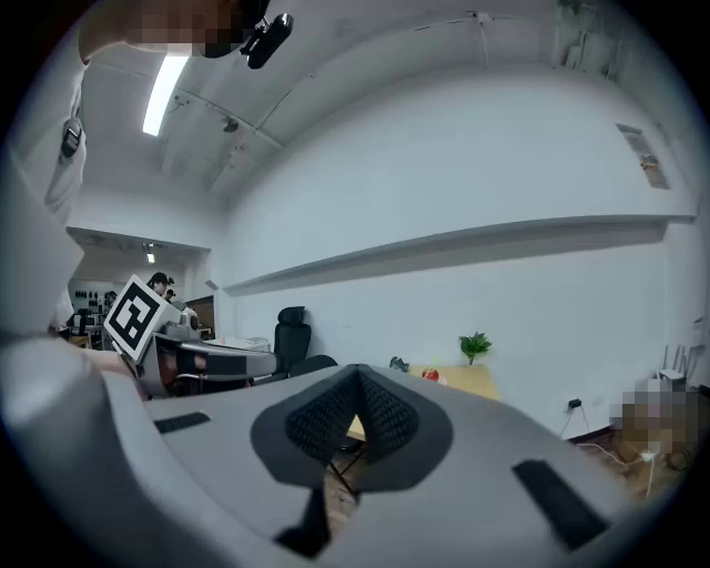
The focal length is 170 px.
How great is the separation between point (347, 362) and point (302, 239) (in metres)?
1.092

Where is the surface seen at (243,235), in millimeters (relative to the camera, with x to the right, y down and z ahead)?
(-1627, -671, 2074)

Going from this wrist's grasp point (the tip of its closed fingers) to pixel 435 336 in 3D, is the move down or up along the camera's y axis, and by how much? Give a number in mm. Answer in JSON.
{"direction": "down", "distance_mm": 281}

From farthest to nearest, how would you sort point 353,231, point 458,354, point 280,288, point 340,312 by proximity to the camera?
point 280,288 > point 340,312 > point 353,231 > point 458,354

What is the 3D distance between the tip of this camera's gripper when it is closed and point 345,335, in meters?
1.233

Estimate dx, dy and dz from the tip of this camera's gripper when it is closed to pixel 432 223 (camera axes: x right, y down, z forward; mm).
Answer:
(420, -381, 749)

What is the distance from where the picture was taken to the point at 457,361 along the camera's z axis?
869mm

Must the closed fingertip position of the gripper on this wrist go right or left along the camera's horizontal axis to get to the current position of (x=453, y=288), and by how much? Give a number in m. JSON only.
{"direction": "right", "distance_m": 0.580}

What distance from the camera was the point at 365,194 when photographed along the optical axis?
108.7 cm

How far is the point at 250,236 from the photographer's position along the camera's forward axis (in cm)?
194.0

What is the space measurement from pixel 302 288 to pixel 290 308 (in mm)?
223

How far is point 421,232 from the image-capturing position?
88.3cm

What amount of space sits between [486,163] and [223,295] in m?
3.679

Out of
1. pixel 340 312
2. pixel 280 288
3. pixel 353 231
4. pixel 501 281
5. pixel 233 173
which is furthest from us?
pixel 233 173

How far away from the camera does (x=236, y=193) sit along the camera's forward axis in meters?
2.500

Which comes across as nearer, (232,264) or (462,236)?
(462,236)

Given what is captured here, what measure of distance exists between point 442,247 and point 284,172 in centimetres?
190.2

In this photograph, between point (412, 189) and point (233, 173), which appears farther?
point (233, 173)

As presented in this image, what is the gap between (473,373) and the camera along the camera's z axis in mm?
727

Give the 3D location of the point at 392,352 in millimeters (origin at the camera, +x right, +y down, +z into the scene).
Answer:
(236, 476, 1081)

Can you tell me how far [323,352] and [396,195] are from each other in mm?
1346

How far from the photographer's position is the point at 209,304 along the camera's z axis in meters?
3.151

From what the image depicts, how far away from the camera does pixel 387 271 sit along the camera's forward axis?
1143mm

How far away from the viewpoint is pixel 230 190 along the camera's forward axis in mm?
2463

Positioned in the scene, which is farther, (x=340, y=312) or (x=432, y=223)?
(x=340, y=312)

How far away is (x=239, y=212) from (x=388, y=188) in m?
2.567

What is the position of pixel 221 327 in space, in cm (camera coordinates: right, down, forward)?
(-233.5, 77.6, 235.5)
